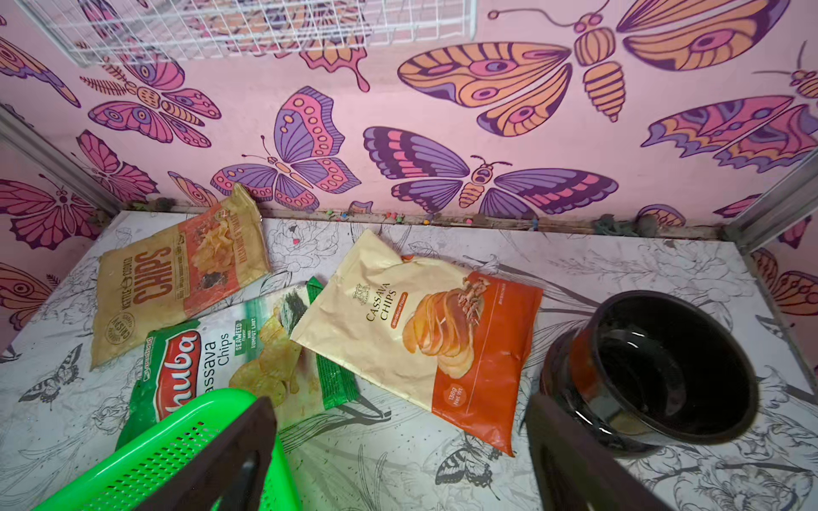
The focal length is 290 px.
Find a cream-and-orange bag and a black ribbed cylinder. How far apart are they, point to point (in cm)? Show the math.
Cream-and-orange bag: pixel (420, 337), depth ≈ 38.2 cm
Black ribbed cylinder: pixel (650, 371), depth ≈ 23.2 cm
Gap in the image plane ≈ 17.7 cm
Depth gap = 38.2 - 23.2 = 15.0 cm
Total distance = sqrt(gap in the image plane^2 + depth gap^2) = sqrt(17.7^2 + 15.0^2) = 23.2 cm
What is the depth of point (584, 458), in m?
0.07
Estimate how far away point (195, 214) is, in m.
0.59
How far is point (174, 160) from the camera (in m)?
0.53
